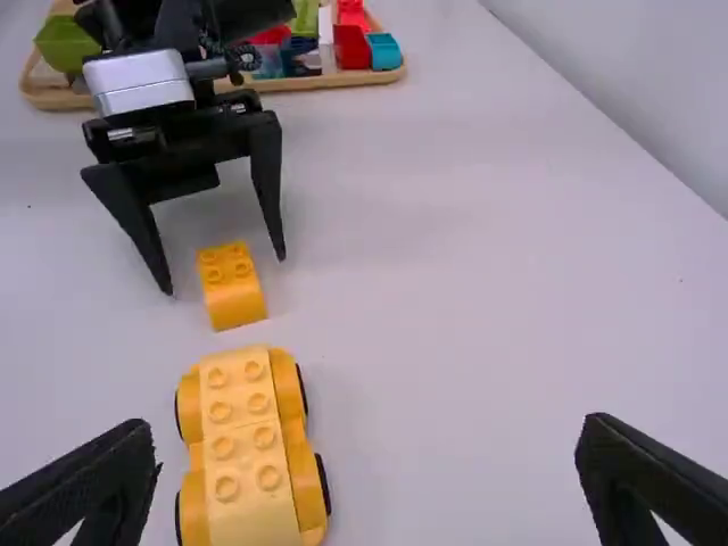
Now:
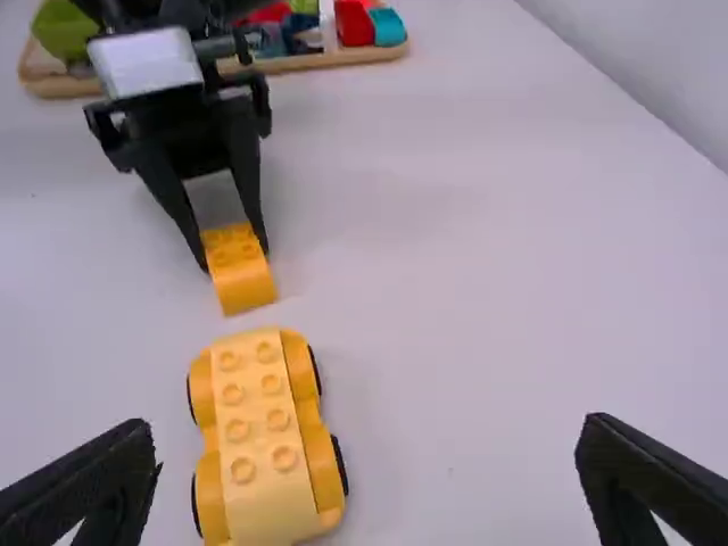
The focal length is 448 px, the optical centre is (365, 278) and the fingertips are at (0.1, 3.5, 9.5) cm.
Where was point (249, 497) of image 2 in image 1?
[232, 516]
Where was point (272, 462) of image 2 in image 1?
[257, 481]
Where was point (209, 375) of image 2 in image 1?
[198, 392]
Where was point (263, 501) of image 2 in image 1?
[246, 520]
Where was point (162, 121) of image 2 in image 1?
[159, 140]
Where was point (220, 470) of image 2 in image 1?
[204, 487]
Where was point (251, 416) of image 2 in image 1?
[238, 434]
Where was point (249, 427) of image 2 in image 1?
[235, 444]
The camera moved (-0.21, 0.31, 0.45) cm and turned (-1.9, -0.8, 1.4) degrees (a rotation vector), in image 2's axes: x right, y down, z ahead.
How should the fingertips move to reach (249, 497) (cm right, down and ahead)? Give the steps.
Match in image 1: (232, 516)
Lens distortion: small
With the camera's turn undone = (232, 516) rotated by (1.9, 0.8, -1.4) degrees = (246, 499)
Shift in x = 246 − 249 = -3 px, too small to triangulate
Depth by eye ≈ 16.5 cm
Right of the camera = (x − centre x) × depth ÷ focal length = (249 − 365) × 16.5 ÷ 448 = -4.3 cm
Down from the camera = (y − centre y) × depth ÷ focal length = (497 − 278) × 16.5 ÷ 448 = 8.1 cm
From the fingertips = (right, down, depth) − fingertips = (-4.3, 8.1, 16.5) − (0.1, 3.5, 9.5) = (-4.4, 4.6, 7.0) cm
Between the fingers? no
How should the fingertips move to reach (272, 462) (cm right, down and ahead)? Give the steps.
Match in image 1: (257, 481)
Lens distortion: small
With the camera's turn undone = (257, 481) rotated by (1.9, 0.8, -1.4) degrees = (270, 465)
Shift in y = 465 − 462 = 3 px, too small to triangulate
Depth by eye ≈ 16.9 cm
Right of the camera = (x − centre x) × depth ÷ focal length = (272 − 365) × 16.9 ÷ 448 = -3.5 cm
Down from the camera = (y − centre y) × depth ÷ focal length = (462 − 278) × 16.9 ÷ 448 = 6.9 cm
From the fingertips = (right, down, depth) − fingertips = (-3.5, 6.9, 16.9) − (0.1, 3.5, 9.5) = (-3.6, 3.4, 7.4) cm
Between the fingers? no
